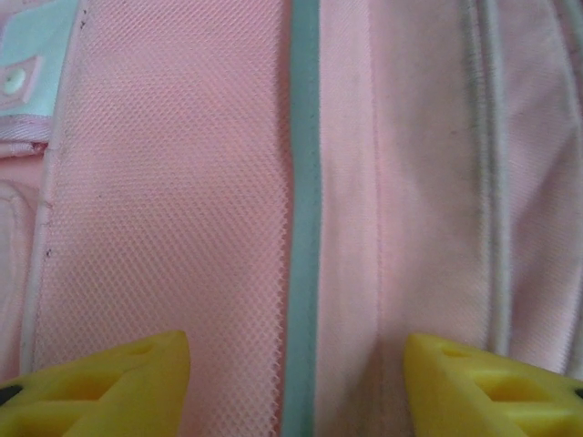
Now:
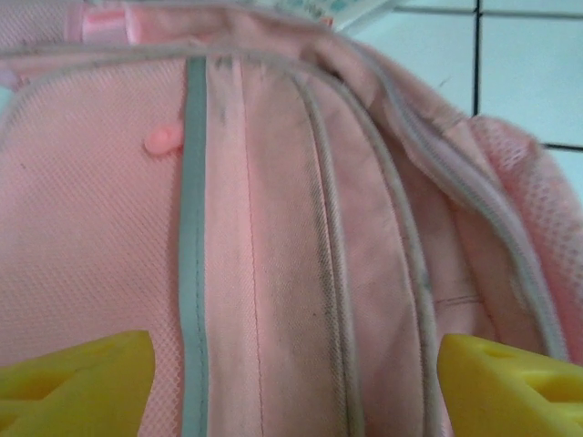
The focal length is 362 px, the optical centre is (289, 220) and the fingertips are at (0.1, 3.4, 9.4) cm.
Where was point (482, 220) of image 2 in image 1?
out of view
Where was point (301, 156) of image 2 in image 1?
out of view
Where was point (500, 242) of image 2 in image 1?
out of view
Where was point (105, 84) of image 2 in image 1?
out of view
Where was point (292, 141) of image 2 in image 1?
out of view
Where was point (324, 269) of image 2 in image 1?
[470, 78]
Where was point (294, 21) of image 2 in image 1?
out of view
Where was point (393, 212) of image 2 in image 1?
[558, 23]
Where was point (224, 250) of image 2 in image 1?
[341, 73]
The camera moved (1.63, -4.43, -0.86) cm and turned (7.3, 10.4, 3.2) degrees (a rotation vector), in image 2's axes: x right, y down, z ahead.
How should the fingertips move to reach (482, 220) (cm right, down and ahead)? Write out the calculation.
Match in image 1: out of view, so can't triangulate
Estimated depth ≈ 13.2 cm
Right of the camera = (x − centre x) × depth ÷ focal length = (482 − 289) × 13.2 ÷ 362 = 7.0 cm
Down from the camera = (y − centre y) × depth ÷ focal length = (220 − 220) × 13.2 ÷ 362 = 0.0 cm
From the fingertips = (right, down, depth) − fingertips = (7.0, 0.0, 13.2) − (0.1, 3.4, 9.4) = (6.9, -3.4, 3.8) cm
Between the fingers? no
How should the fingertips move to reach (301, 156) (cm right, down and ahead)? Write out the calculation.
Match in image 1: out of view, so can't triangulate
Estimated depth ≈ 13.9 cm
Right of the camera = (x − centre x) × depth ÷ focal length = (301 − 289) × 13.9 ÷ 362 = 0.5 cm
Down from the camera = (y − centre y) × depth ÷ focal length = (156 − 220) × 13.9 ÷ 362 = -2.5 cm
From the fingertips = (right, down, depth) − fingertips = (0.5, -2.5, 13.9) − (0.1, 3.4, 9.4) = (0.4, -5.9, 4.5) cm
Between the fingers? no
